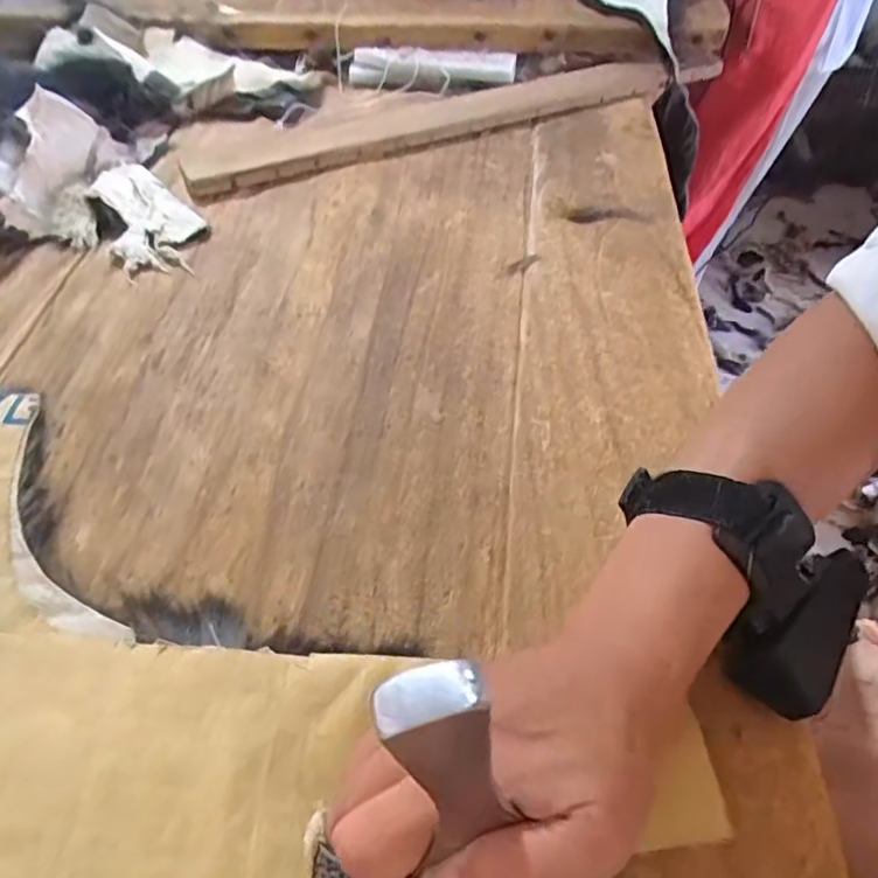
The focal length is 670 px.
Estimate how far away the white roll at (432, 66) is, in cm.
61.3
